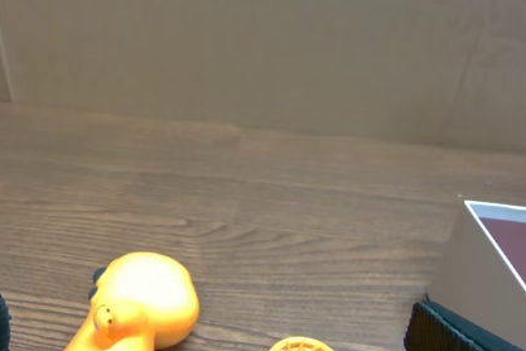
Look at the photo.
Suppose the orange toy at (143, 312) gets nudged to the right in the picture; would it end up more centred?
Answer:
yes
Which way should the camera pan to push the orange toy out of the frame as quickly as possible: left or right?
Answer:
right
